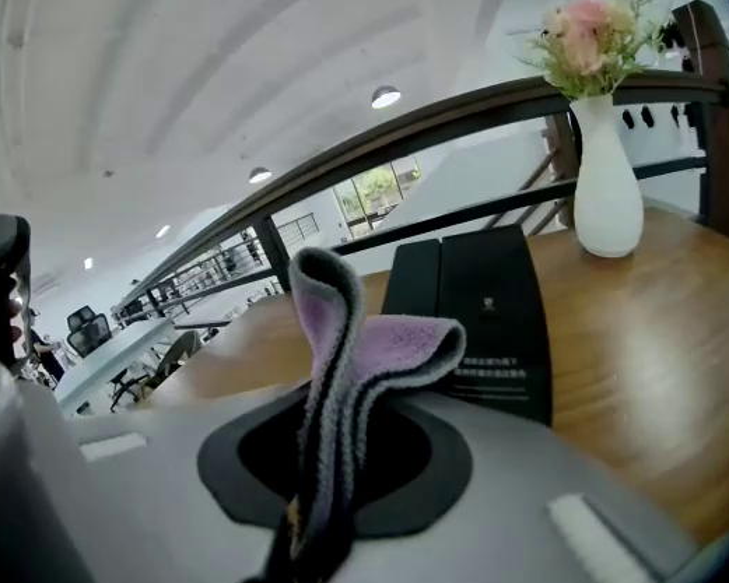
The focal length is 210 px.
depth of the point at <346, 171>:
48 centimetres
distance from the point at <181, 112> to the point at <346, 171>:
504 centimetres
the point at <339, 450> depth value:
7 centimetres
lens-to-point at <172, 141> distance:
296 centimetres
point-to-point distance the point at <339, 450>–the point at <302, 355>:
27 centimetres
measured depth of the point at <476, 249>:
19 centimetres
